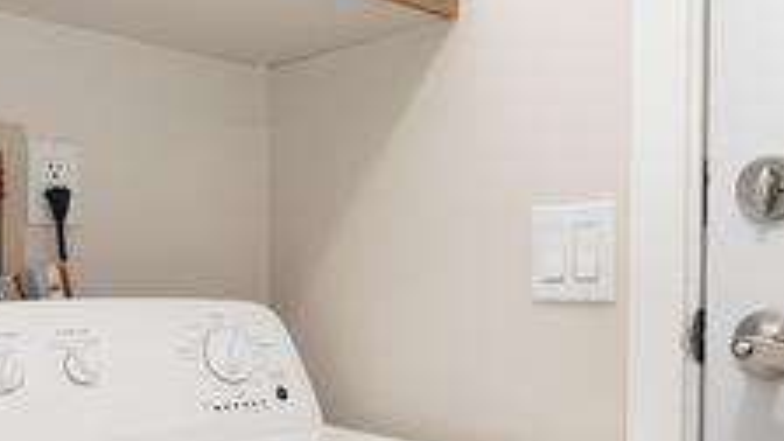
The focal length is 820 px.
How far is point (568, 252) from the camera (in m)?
1.03
